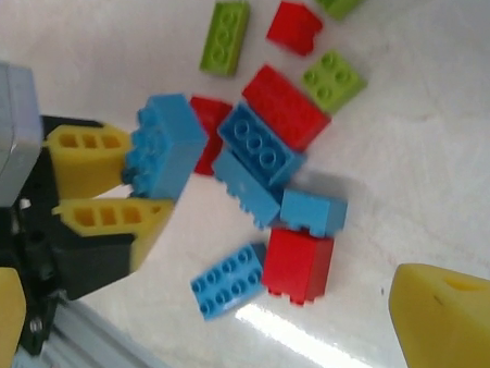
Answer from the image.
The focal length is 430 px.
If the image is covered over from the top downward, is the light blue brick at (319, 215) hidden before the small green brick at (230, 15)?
No.

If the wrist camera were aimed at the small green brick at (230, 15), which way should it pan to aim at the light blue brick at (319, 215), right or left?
Right.

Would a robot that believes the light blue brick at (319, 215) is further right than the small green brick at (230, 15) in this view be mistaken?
No.

